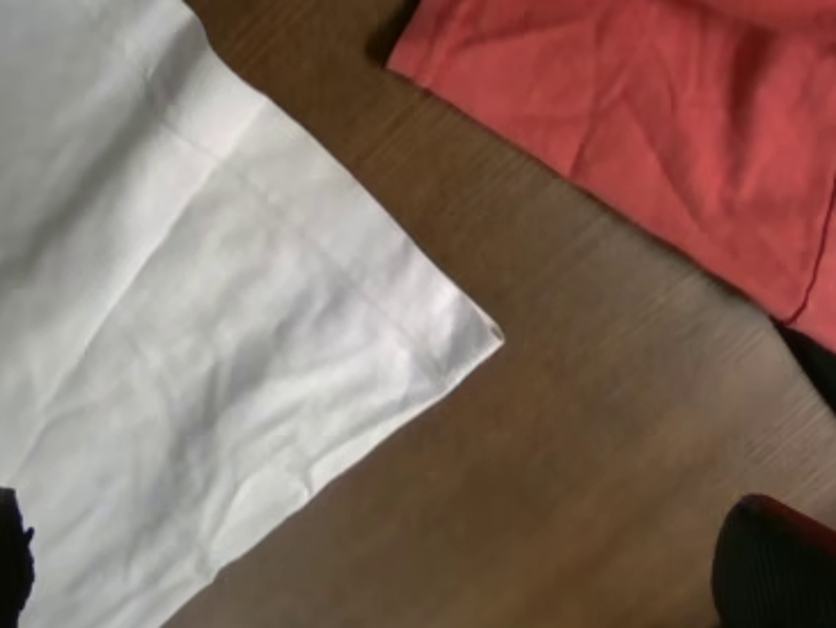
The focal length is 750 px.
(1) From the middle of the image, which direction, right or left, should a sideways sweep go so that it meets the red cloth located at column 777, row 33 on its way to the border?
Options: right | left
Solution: right
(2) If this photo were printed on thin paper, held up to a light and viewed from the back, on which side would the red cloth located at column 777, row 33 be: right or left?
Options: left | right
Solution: left
